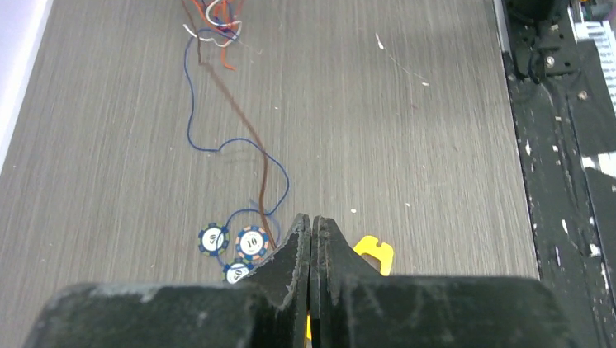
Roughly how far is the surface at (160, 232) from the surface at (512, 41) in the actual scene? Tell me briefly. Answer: From the surface at (160, 232) to the surface at (512, 41) it is 50.2 centimeters.
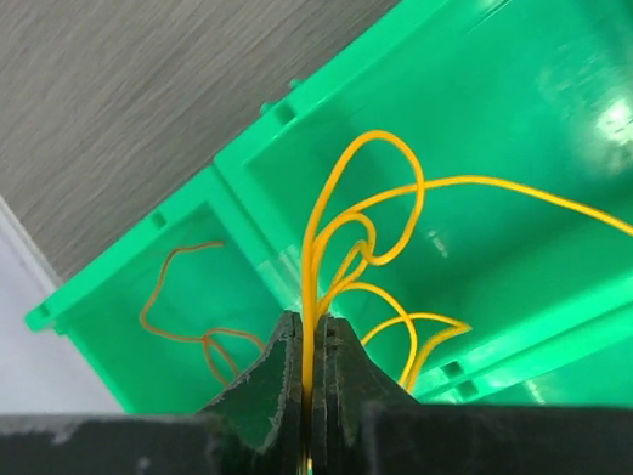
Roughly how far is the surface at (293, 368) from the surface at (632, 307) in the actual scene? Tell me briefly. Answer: From the surface at (293, 368) to the surface at (632, 307) it is 12.6 centimeters.
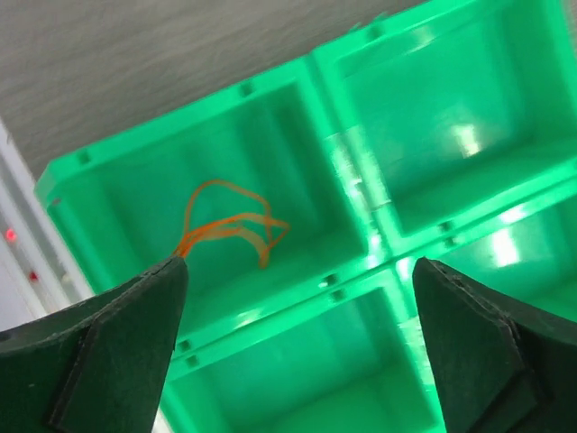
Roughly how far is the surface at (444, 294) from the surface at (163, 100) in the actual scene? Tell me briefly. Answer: From the surface at (444, 294) to the surface at (163, 100) it is 23.3 centimeters.
